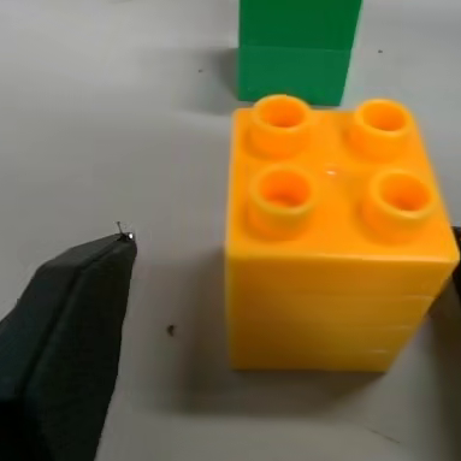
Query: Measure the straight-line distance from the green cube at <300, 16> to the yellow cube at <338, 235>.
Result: 7.8 centimeters
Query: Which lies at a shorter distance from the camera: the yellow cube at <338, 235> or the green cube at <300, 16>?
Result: the yellow cube
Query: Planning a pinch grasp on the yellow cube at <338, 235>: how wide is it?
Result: 3.2 centimeters
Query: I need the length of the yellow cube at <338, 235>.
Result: 4.7 centimeters
